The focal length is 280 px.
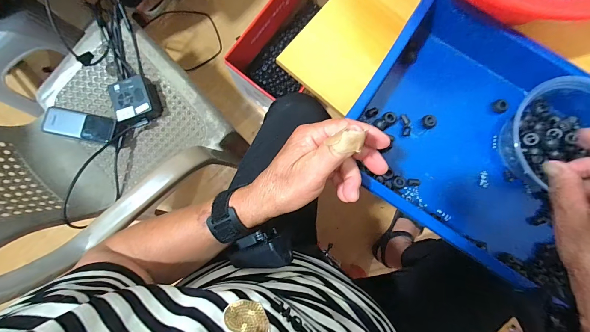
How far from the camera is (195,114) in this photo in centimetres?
57.5

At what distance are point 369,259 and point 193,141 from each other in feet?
2.006

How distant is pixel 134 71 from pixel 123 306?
0.563m

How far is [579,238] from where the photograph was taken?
0.223 m

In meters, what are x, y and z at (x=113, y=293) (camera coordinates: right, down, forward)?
(-0.118, 0.083, 0.180)

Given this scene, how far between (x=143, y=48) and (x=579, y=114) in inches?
28.90

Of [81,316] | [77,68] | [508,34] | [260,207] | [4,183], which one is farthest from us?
[77,68]

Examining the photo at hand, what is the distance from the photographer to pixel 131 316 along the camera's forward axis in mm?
174

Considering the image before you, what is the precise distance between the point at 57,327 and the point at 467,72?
1.595 ft

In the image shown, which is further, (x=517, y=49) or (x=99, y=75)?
(x=99, y=75)

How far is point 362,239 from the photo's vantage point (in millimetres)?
854

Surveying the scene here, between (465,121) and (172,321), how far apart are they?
0.423 metres

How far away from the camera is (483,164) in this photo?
385mm

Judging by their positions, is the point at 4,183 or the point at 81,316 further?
the point at 4,183

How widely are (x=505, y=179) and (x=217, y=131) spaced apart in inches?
18.86

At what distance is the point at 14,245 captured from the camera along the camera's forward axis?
377mm

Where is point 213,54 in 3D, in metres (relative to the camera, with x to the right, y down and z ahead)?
(-0.271, -0.366, 0.921)

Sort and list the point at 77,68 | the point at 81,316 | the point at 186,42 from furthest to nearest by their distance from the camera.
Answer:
the point at 186,42
the point at 77,68
the point at 81,316

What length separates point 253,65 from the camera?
813 millimetres

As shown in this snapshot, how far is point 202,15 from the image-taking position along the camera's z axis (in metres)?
0.921

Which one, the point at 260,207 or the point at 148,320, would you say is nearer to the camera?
the point at 148,320

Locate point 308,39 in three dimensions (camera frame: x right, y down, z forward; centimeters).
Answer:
(1.8, -17.6, 39.0)

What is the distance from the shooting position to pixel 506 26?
32.8 centimetres
